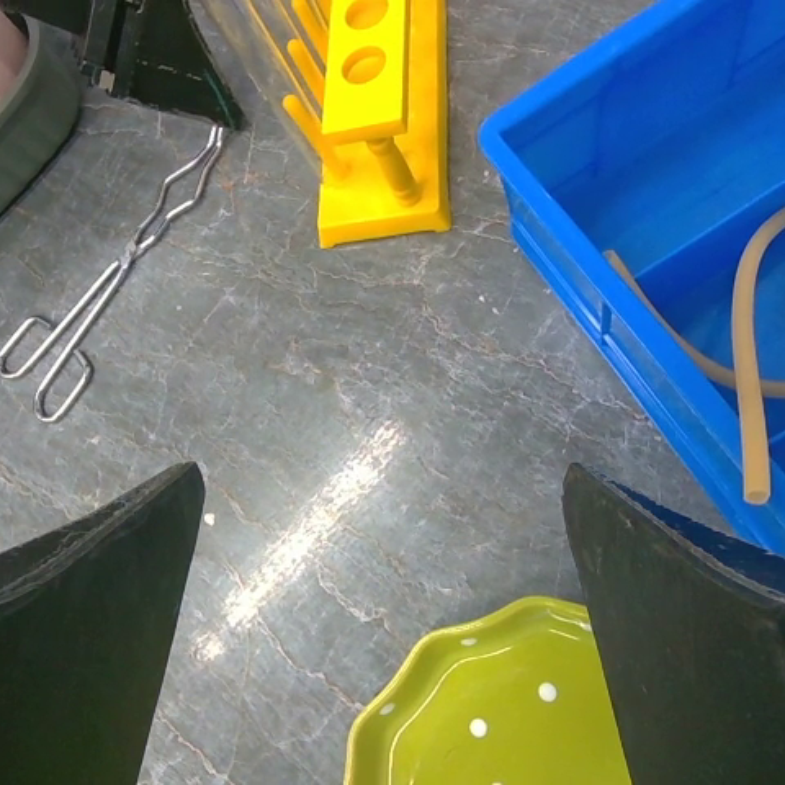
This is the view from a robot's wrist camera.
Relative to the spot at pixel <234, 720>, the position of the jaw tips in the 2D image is higher.
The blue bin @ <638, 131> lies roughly 27 centimeters from the fingertips.
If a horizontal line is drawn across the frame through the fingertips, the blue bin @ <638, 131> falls above it.
